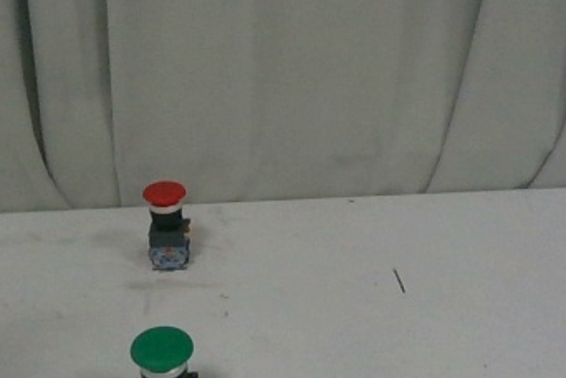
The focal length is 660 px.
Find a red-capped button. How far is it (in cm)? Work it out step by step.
Pixel: (167, 193)
Edge pixels: (143, 193), (186, 193)
Size in pixels = 186 - 143 = 43 px
Actual size ≈ 3.8 cm
Distance = focal length × actual size / size in pixels = 660 × 3.8 / 43 = 58.3 cm
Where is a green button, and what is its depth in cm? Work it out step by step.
Pixel: (159, 350)
Edge pixels: (131, 349), (192, 349)
Size in pixels = 192 - 131 = 61 px
Actual size ≈ 3.7 cm
Distance = focal length × actual size / size in pixels = 660 × 3.7 / 61 = 40.0 cm
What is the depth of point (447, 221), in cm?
67.1
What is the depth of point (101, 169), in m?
0.683
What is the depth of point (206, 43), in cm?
59.9
